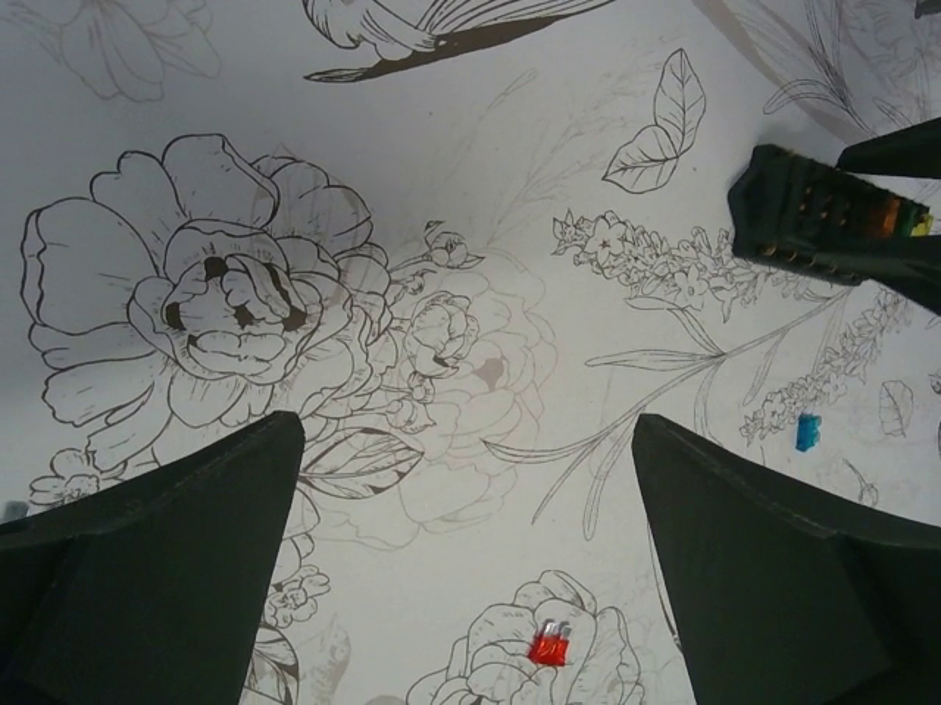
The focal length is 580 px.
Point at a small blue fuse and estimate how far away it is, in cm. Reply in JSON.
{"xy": [809, 425], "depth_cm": 31.7}
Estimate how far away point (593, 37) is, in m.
0.220
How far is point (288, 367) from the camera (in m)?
0.192
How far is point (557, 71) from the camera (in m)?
0.216
